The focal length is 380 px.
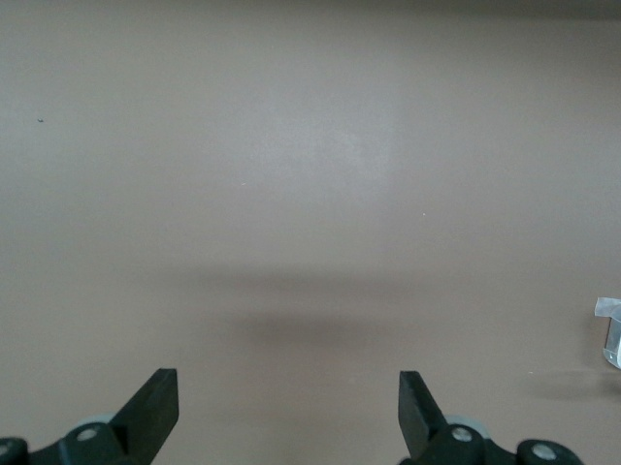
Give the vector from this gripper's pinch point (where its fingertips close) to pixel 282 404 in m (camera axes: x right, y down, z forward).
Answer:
(-0.038, 0.204, 0.430)

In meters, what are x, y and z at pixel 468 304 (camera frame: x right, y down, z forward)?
(0.239, 0.105, 0.580)

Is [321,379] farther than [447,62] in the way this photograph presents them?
Yes

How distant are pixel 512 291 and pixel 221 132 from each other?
19.84 inches

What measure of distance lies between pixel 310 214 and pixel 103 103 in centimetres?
34.4

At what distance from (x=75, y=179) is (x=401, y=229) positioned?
1.620 feet

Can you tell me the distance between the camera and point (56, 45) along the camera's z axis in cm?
53.7

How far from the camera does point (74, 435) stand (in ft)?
0.334

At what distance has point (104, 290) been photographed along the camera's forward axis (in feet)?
1.883

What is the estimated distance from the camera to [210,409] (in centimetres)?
59.4

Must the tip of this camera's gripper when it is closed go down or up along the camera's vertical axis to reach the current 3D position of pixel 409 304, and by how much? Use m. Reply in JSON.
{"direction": "down", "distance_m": 0.043}

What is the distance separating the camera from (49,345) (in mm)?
582

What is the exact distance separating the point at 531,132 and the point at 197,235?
1.713ft

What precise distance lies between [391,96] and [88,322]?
0.574 m

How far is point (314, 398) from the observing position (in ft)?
1.947

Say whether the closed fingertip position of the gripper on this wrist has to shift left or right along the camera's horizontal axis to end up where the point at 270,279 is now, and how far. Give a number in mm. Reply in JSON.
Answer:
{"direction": "left", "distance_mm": 56}

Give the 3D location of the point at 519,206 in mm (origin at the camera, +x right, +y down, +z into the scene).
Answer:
(312, -45, 566)

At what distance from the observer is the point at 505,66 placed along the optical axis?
1.788ft

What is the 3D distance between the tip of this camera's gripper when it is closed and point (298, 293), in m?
0.413

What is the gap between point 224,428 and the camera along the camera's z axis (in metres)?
0.597

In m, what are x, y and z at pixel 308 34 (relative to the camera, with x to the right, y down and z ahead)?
(-0.008, -0.292, 0.538)

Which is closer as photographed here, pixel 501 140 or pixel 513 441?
pixel 501 140

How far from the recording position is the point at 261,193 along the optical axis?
0.561m

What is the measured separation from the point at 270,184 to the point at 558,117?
0.439 m
